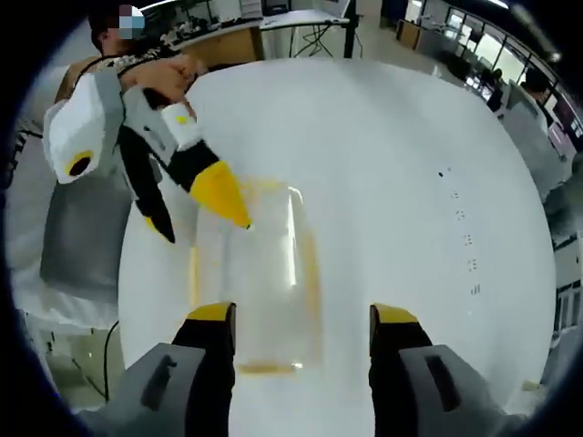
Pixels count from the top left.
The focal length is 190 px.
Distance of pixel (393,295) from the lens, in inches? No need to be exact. 8 inches
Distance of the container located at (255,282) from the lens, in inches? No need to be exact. 9 inches
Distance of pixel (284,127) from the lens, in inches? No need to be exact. 12 inches
